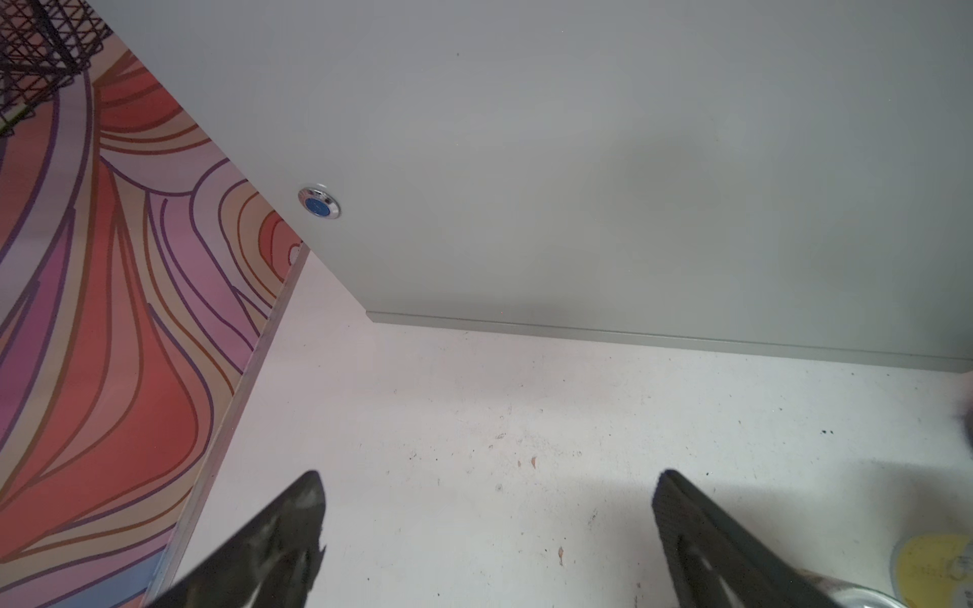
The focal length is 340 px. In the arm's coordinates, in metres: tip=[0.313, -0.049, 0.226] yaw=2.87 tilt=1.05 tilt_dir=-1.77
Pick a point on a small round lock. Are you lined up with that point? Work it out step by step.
Small round lock: pixel (320, 203)
Going straight down, the gripper lands at: (518, 522)
Error right in the picture: about -0.117 m
Error up in the picture: about 0.166 m
Picture right, in the arm's axes = (cos(yaw), sin(yaw)) = (cos(2.87), sin(2.87)) = (-0.963, 0.268)
Picture up, in the arm's axes = (-sin(yaw), cos(yaw)) = (-0.268, -0.963)
Move = error right * picture right + error up * picture up = -0.117 * (-0.963, 0.268) + 0.166 * (-0.268, -0.963) = (0.068, -0.191) m
New position = tip + move = (0.313, -0.049) + (0.068, -0.191) = (0.381, -0.240) m
Distance to move = sqrt(0.068^2 + (-0.191)^2) = 0.203 m
Lined up (within 0.02 m)? 0.203 >= 0.02, so no
